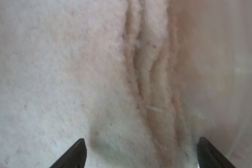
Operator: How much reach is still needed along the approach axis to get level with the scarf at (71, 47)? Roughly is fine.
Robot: That'd be 3 cm.
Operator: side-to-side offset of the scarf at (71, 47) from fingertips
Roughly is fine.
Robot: Approximately 5 cm left.
